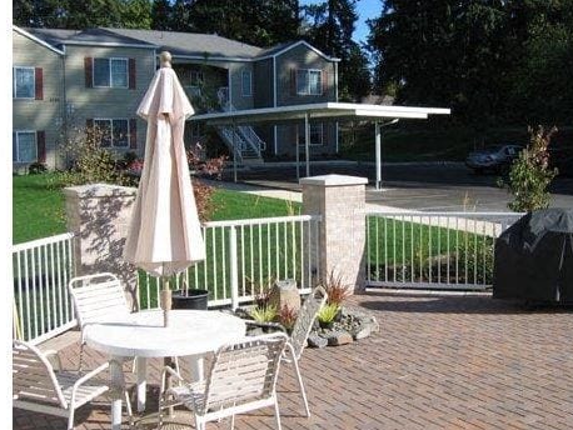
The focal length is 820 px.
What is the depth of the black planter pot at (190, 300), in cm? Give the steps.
Endpoints: (171, 298), (208, 299)
Real size ~ 34.3 cm
Size in pixels = sqrt((208 - 171)**2 + (299 - 298)**2) = 37 px
Depth = focal length * real size / size in pixels = 820 * 34.3 / 37 = 760.2 cm
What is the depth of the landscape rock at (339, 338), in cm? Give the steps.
Endpoints: (328, 340), (353, 338)
Real size ~ 23.9 cm
Size in pixels = sqrt((353 - 328)**2 + (340 - 338)**2) = 25 px
Depth = focal length * real size / size in pixels = 820 * 23.9 / 25 = 783.9 cm
